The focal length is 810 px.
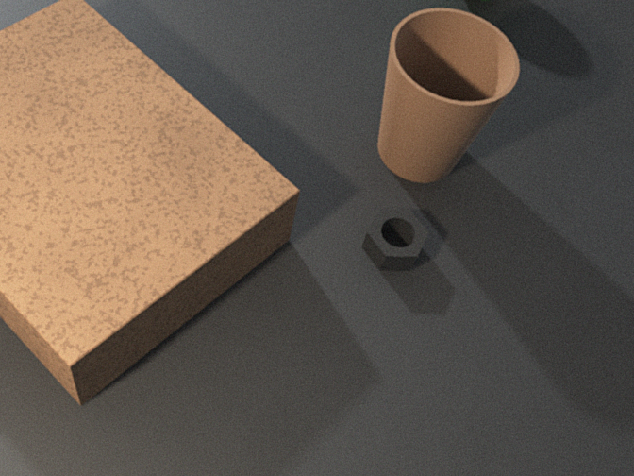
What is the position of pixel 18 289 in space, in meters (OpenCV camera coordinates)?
(-0.168, 0.029, 0.454)

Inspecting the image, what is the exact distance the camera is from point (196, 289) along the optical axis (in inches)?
19.68

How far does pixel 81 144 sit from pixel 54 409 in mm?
165

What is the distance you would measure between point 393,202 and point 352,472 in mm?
205

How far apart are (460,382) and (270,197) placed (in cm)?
17.4

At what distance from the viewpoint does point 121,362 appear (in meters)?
0.487

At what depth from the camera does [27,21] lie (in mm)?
562

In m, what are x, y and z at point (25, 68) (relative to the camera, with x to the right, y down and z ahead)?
(-0.195, -0.113, 0.540)

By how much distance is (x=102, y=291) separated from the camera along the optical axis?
0.461 meters

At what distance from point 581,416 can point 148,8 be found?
461 millimetres

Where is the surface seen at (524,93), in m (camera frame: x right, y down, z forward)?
(0.174, -0.122, 0.682)

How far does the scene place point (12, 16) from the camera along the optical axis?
64.4 centimetres

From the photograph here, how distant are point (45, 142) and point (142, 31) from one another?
18.3cm

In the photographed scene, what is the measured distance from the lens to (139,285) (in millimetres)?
467

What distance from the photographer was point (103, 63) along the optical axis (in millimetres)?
552

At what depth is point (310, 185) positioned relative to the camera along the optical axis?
0.598 m

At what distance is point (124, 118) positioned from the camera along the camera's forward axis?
1.737 ft

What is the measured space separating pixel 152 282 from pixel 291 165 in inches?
6.93
